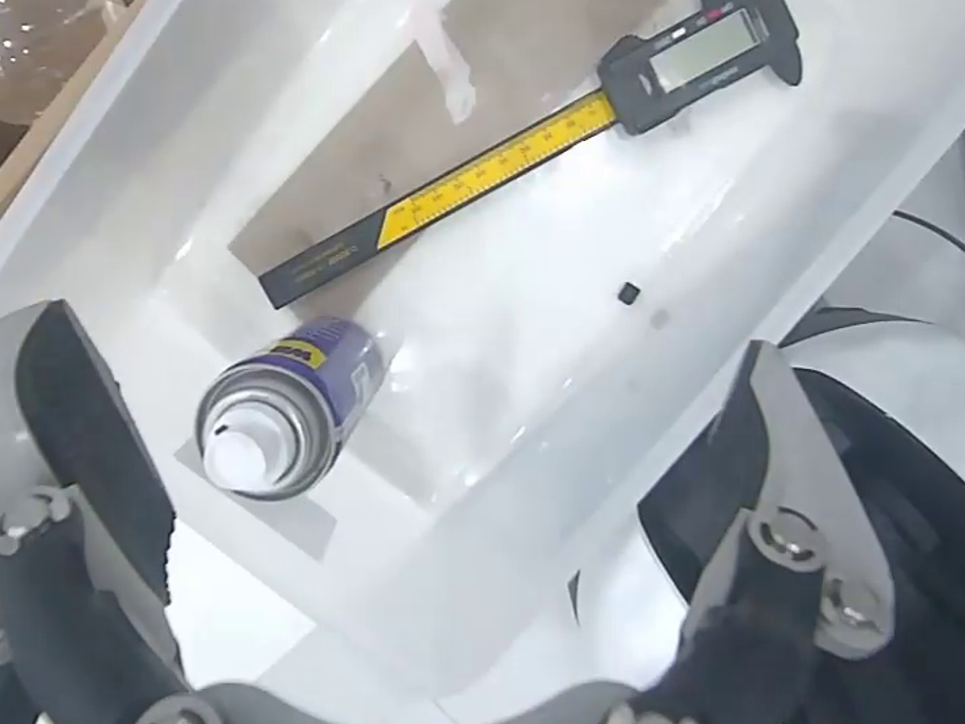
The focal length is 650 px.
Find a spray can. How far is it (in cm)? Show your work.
Position in the image: (285, 415)
Endpoints: (259, 352), (327, 473)
Size in the image = sqrt((327 - 259)^2 + (473 - 352)^2) = 139 px
Real size: about 4.1 cm
Depth = focal length * real size / size in the image = 650 * 4.1 / 139 = 19.2 cm
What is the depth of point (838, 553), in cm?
8.4
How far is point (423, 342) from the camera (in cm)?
27.9
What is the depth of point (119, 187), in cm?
23.6
